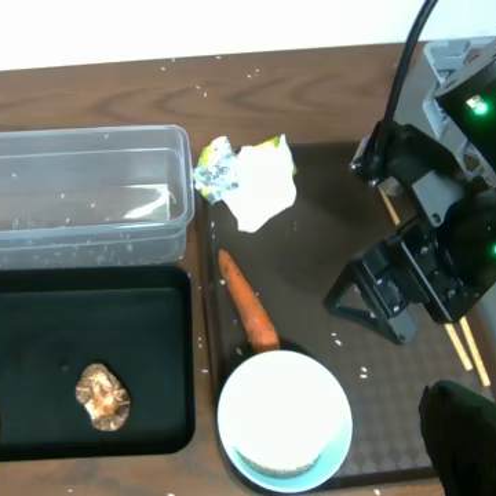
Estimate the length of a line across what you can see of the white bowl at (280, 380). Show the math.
Real size ≈ 12.0 cm
Edge pixels: (218, 422), (352, 422)
Size in pixels = 352 − 218 = 134 px
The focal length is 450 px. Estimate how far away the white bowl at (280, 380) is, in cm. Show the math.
Depth = focal length × real size ÷ size in pixels = 450 × 12.0 ÷ 134 = 40.3 cm
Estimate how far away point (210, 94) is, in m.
0.66
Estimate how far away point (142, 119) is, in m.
0.63
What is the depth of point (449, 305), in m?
0.28
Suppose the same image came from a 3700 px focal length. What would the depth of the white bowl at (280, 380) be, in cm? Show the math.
Depth = focal length × real size ÷ size in pixels = 3700 × 12.0 ÷ 134 = 331.3 cm
